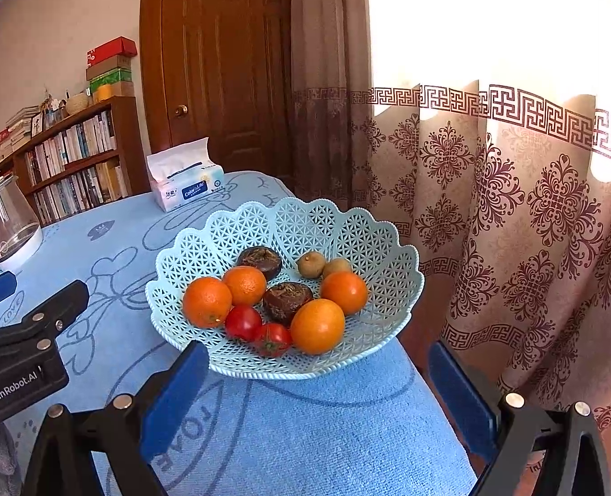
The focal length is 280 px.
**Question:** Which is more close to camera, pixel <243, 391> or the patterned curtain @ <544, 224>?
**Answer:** Pretty sure it's pixel <243, 391>.

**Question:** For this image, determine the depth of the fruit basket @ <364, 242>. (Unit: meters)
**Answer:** 0.267 m, roughly.

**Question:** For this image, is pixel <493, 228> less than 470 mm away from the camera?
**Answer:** yes

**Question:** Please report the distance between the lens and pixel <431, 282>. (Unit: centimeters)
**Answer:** 65.5 cm, roughly.

